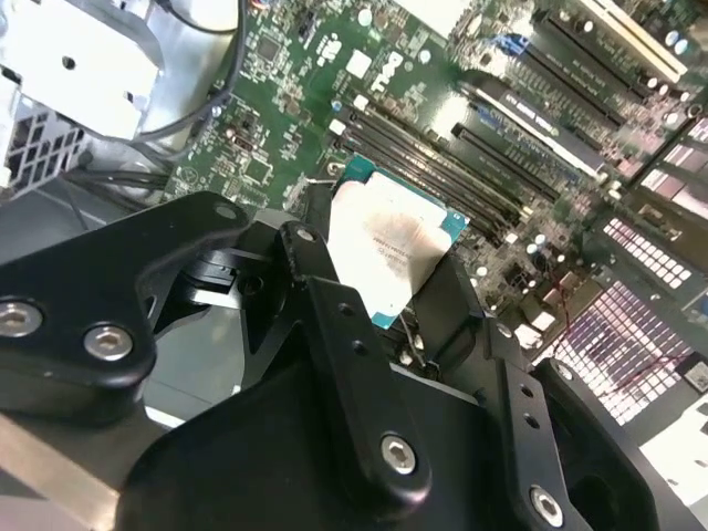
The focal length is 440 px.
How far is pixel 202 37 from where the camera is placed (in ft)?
0.923

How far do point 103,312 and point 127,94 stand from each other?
0.601 feet

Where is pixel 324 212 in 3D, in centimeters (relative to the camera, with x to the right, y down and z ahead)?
(-0.8, -1.5, 13.2)

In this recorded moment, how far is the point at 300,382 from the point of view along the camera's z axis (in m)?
0.075

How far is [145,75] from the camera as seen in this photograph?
205 mm

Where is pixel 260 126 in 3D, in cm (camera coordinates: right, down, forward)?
(-6.2, -9.3, 29.7)

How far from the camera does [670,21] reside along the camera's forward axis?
269 mm

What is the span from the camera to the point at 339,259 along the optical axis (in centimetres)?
14.9

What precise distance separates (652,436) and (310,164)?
265 millimetres

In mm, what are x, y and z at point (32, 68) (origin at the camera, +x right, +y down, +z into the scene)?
(-149, -91, 202)

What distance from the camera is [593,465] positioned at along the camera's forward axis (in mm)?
94

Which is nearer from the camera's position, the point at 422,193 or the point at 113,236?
the point at 113,236

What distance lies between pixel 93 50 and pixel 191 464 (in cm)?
21.3

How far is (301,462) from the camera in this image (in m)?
0.062

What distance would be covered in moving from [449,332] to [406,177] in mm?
201

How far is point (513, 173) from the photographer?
308 mm

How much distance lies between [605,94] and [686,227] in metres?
0.101

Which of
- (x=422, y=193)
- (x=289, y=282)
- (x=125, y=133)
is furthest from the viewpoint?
(x=125, y=133)

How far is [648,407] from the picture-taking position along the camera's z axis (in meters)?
0.250

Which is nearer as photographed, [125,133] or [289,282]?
[289,282]

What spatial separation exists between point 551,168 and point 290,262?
0.274m

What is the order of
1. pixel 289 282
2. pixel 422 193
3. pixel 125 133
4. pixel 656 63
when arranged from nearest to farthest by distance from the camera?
1. pixel 289 282
2. pixel 422 193
3. pixel 125 133
4. pixel 656 63

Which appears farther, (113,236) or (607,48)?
(607,48)
